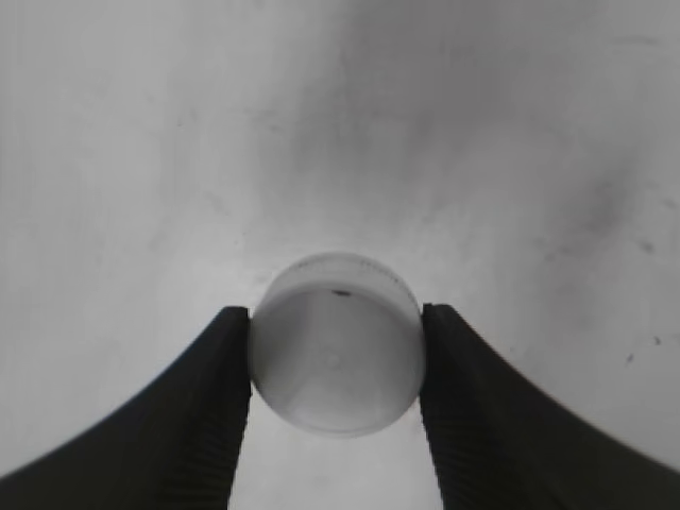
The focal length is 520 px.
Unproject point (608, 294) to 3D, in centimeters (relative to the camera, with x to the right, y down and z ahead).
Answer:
(8.5, 1.9, 16.8)

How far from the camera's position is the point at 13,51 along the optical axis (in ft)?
0.52

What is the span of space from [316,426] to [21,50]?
0.14 m

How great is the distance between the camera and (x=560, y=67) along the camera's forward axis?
0.15 m

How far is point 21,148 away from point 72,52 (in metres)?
0.03

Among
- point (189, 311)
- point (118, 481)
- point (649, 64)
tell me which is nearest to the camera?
point (118, 481)

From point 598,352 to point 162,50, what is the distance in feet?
0.55

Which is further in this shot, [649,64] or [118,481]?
[649,64]

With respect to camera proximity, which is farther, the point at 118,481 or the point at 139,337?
the point at 139,337

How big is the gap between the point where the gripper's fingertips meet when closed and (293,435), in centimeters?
8.0

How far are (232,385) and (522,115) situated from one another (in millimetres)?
113

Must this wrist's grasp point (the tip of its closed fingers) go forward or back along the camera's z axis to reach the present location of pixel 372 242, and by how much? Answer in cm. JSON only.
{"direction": "forward", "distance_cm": 4.6}

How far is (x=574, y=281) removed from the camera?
16.7 centimetres

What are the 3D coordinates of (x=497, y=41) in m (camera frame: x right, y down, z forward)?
(0.045, -0.056, 0.151)

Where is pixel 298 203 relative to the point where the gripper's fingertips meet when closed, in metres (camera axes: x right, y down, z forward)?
(-0.013, -0.036, 0.043)

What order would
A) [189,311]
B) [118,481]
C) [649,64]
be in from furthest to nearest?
[189,311]
[649,64]
[118,481]

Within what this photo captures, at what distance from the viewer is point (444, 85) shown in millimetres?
154

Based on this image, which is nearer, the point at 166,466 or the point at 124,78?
the point at 166,466

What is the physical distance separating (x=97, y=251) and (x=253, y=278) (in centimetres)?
5.1

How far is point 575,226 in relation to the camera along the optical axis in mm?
163

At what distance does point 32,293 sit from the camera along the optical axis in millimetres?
176

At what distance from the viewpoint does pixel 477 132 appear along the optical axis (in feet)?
0.52

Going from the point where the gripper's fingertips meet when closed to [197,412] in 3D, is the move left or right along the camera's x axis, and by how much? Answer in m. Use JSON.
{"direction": "left", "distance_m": 0.020}

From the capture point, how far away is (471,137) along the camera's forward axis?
15.8cm

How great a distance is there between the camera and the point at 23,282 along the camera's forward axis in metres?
0.17

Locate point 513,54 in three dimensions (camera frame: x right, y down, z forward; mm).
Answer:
(50, -52, 152)

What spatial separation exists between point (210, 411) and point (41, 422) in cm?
13.9
